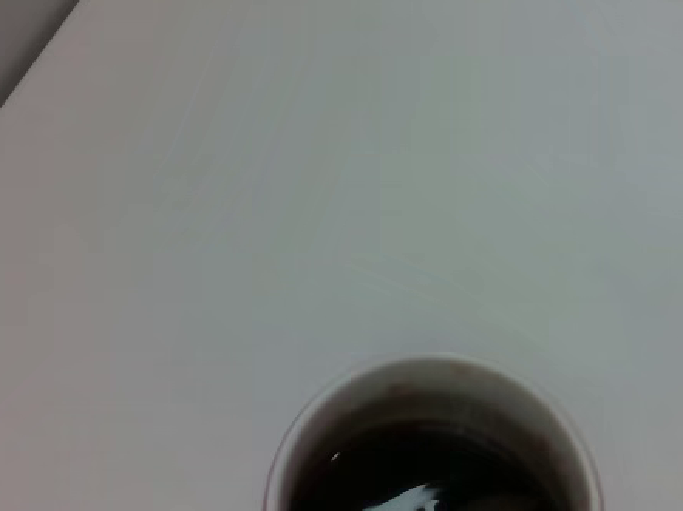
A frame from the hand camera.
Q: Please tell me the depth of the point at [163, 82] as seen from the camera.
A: about 16.3 inches
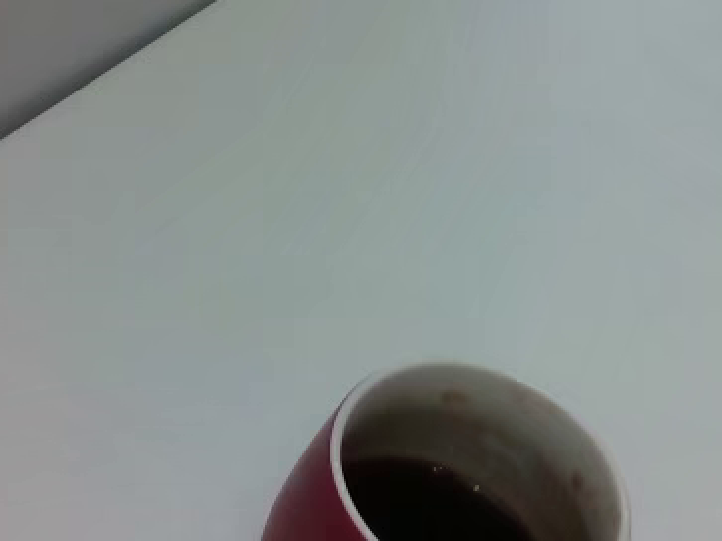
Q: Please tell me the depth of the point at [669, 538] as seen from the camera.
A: about 17.1 inches
